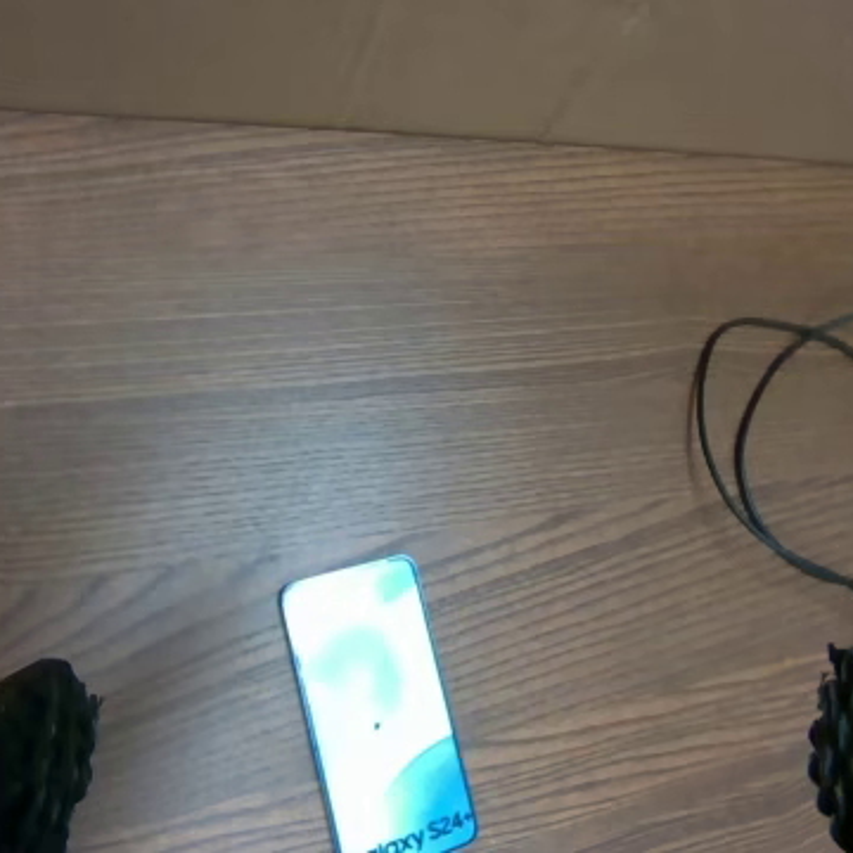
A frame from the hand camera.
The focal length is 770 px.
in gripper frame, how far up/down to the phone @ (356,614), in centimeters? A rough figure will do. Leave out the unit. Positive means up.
-20
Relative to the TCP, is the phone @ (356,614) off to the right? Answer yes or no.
no
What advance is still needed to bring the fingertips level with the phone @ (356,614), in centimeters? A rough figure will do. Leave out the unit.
26
